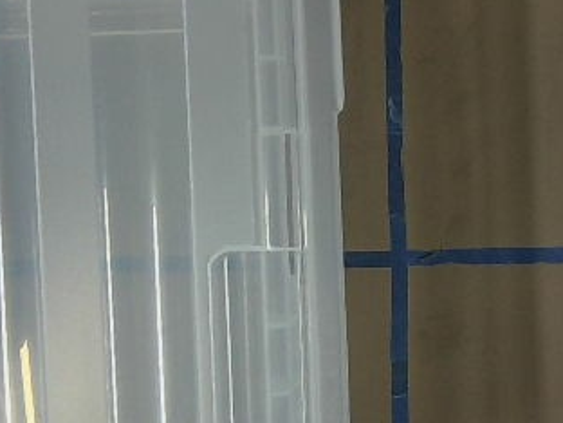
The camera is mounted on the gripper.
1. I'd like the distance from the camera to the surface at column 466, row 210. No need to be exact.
0.50 m
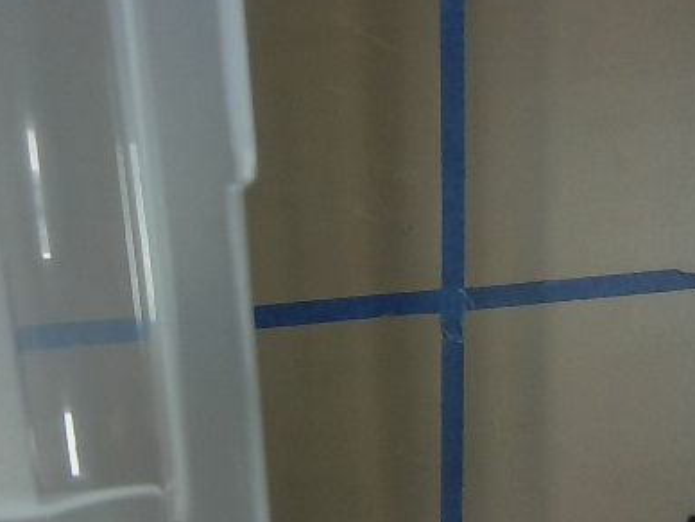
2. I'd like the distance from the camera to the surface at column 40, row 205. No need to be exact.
0.31 m
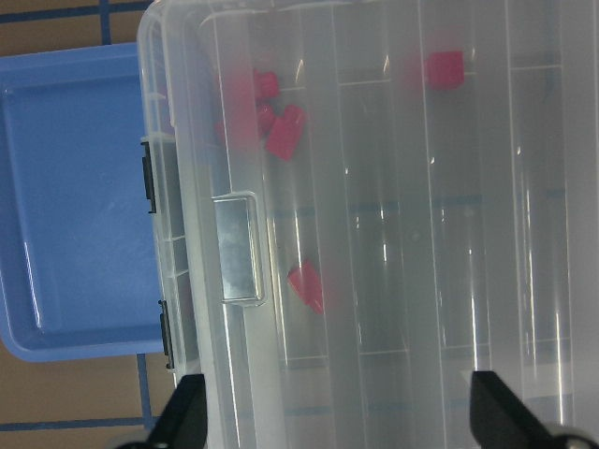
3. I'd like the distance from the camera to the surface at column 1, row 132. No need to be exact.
0.47 m
